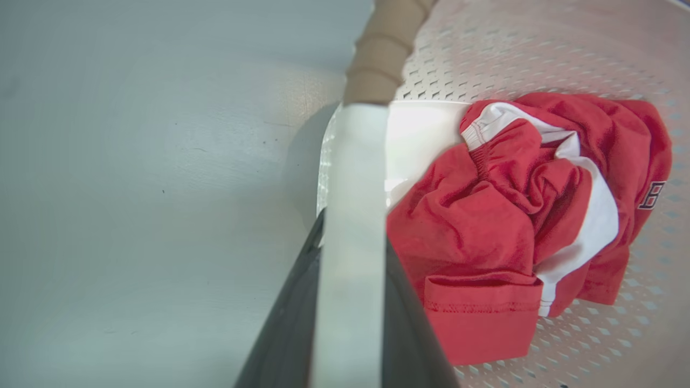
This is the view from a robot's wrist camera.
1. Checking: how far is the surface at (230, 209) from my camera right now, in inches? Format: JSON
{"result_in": 7.3}
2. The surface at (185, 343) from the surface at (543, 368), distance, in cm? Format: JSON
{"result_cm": 26.0}
